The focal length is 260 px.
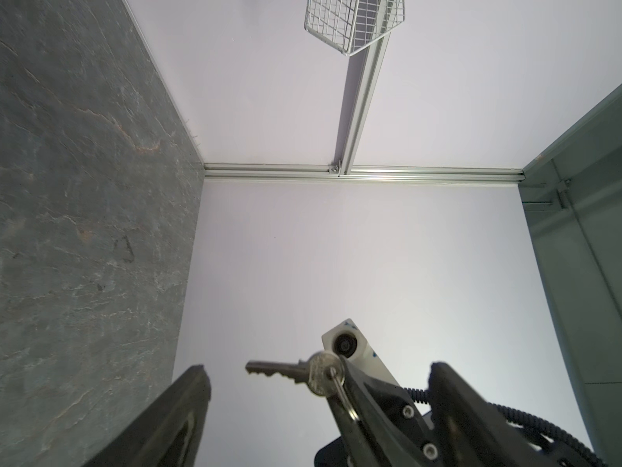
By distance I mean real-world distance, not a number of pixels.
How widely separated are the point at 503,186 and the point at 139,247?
0.974 meters

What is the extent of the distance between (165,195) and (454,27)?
57.7cm

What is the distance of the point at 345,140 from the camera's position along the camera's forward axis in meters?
0.642

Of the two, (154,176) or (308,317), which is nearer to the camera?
(154,176)

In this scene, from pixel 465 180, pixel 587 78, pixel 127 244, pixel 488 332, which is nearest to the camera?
pixel 127 244

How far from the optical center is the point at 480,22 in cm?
43.1

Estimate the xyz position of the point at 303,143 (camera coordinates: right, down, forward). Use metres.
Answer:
(-0.018, -0.223, 0.694)

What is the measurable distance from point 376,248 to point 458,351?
0.303 m

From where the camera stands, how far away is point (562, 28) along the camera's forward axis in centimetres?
44.2

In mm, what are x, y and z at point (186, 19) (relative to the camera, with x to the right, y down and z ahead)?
(-201, -325, 424)

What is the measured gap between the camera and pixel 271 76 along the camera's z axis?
1.710 feet

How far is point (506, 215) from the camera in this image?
78.7 centimetres

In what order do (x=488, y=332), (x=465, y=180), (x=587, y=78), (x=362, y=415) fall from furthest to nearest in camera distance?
1. (x=465, y=180)
2. (x=488, y=332)
3. (x=587, y=78)
4. (x=362, y=415)

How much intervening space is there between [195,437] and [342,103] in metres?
0.610

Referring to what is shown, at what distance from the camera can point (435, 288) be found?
697 mm

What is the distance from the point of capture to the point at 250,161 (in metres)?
0.753

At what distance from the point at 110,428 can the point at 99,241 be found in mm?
232

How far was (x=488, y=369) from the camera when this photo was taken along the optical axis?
0.638 m

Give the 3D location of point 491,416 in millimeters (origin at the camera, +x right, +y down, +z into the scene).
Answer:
(47, 45, 69)

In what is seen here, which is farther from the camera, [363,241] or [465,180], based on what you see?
[465,180]

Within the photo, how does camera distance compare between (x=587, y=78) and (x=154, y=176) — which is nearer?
(x=154, y=176)

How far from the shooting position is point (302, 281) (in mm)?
675

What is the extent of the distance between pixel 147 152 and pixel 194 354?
1.335 feet
